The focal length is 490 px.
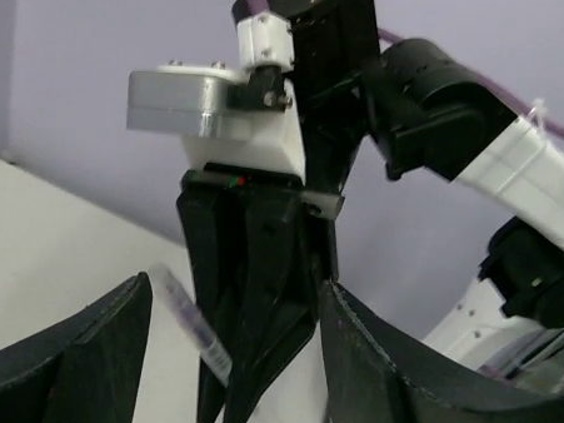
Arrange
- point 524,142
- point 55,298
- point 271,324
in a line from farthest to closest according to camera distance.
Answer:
point 55,298, point 524,142, point 271,324

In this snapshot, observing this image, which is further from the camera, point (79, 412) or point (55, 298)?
point (55, 298)

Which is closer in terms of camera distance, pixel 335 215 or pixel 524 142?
pixel 335 215

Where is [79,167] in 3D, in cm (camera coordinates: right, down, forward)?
(-38.0, -8.3, 90.0)

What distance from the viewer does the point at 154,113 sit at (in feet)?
0.62

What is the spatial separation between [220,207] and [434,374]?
15.9cm

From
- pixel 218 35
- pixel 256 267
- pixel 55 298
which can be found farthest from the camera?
pixel 218 35

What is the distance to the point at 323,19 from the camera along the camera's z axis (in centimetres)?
24.3

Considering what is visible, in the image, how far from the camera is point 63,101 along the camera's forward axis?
2.760ft

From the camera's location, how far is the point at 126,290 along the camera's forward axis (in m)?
0.12

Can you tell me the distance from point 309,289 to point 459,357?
1.029 ft

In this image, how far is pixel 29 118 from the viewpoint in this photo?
873mm

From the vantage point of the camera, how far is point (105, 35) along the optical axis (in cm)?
76.8

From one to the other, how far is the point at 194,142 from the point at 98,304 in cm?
13.0

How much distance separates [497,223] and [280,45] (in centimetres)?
68.3

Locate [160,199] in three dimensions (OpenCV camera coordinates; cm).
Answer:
(-22.5, -2.2, 89.6)

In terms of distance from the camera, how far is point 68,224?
80.7 centimetres

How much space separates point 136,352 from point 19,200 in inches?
31.18

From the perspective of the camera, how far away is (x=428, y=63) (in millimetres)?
299

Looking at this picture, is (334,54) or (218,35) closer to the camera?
(334,54)

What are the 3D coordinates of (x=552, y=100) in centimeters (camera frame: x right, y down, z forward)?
(36.3, -14.9, 68.2)

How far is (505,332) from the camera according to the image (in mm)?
467

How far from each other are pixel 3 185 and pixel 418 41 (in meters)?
0.76
